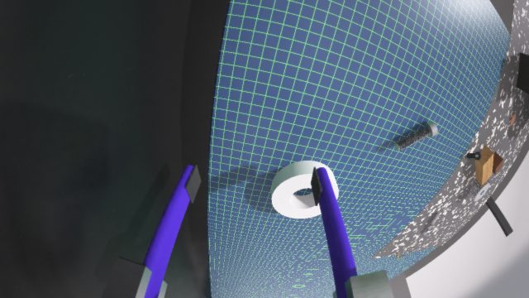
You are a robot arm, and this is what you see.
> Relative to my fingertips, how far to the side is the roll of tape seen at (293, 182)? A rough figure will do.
3 cm right, approximately.
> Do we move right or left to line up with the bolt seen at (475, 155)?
right
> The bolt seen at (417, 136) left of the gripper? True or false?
False.
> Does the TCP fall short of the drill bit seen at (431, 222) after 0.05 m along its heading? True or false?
False.
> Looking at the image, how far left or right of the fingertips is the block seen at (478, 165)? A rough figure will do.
I'd say 35 cm right.
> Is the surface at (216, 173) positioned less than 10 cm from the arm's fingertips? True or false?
True.
